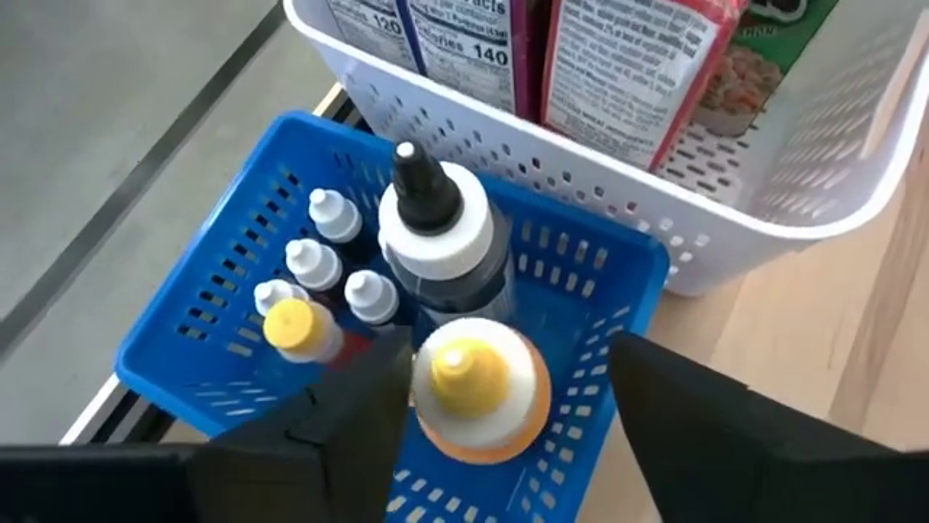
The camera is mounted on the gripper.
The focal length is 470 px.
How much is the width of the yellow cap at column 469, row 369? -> It's about 0.017 meters across.
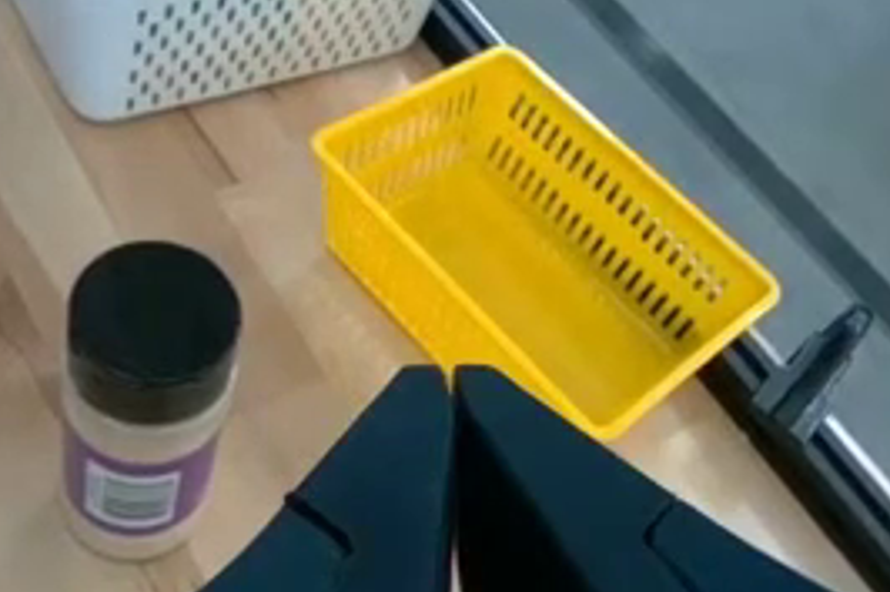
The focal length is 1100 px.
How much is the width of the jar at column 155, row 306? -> It's about 0.043 meters across.
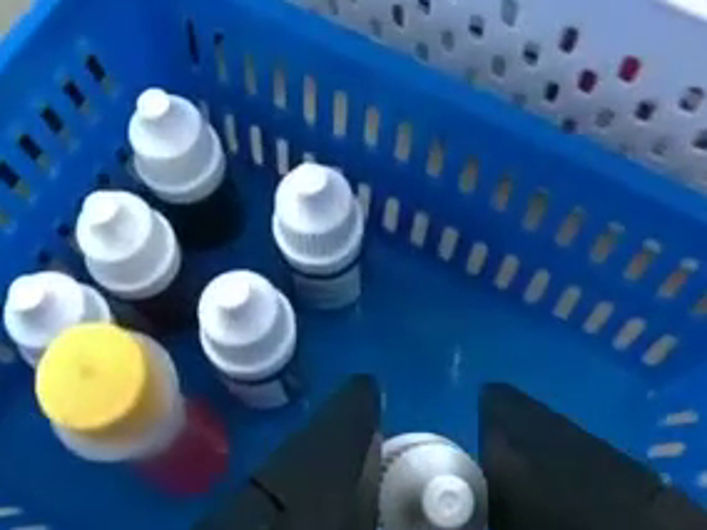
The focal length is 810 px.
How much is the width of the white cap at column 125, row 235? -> It's about 0.022 meters across.
